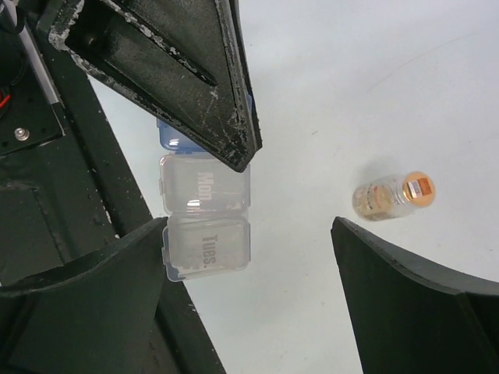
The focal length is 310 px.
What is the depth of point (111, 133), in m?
0.368
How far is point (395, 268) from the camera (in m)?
0.085
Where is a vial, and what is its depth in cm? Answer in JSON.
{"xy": [394, 196], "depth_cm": 33.0}
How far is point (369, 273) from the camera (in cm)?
10.4
